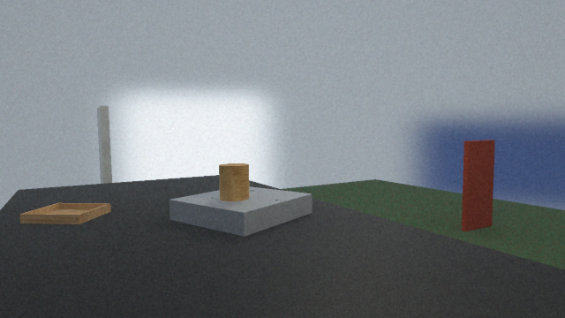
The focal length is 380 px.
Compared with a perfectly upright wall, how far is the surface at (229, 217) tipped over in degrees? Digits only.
0
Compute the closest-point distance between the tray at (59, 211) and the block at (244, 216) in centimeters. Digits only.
12.2
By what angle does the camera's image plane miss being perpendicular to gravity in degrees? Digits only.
85
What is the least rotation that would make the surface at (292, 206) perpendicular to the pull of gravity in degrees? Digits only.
90
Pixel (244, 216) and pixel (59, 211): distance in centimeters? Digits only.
34.6
